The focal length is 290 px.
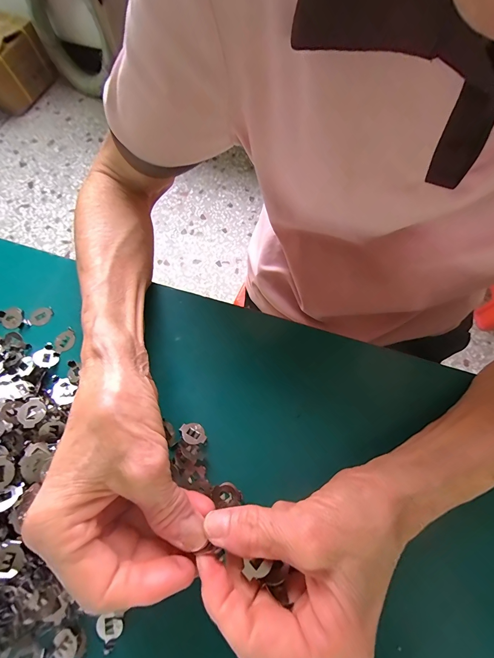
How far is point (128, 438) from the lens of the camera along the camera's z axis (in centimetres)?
14.7

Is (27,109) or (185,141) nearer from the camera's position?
(185,141)

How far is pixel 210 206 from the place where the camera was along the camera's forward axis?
3.924 ft

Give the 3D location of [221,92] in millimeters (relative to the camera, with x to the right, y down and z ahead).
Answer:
(-17, -160, 198)

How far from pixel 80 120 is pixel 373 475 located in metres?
1.753

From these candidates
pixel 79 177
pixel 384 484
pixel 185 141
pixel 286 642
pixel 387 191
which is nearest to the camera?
pixel 286 642

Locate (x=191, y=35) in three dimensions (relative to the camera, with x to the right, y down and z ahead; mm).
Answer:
(-32, -169, 169)

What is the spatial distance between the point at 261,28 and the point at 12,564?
342 millimetres

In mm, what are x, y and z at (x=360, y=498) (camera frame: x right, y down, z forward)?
(58, 87, 150)

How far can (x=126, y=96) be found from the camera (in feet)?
0.714

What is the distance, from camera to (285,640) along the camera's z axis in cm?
13.0

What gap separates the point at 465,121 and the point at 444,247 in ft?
0.326

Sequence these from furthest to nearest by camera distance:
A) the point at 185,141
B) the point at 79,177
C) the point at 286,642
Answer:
the point at 79,177 → the point at 185,141 → the point at 286,642

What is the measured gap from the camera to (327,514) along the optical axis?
0.475 feet

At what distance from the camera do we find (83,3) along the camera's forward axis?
1.226 meters

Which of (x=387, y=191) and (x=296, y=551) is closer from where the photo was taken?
(x=296, y=551)

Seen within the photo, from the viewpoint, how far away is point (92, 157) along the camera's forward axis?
1.288 metres

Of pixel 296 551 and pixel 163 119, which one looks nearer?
pixel 296 551

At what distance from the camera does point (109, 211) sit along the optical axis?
0.815 feet

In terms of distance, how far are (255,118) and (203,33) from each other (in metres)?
0.057

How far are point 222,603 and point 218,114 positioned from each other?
0.981 ft

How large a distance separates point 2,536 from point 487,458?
0.967 ft

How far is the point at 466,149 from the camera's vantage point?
180mm
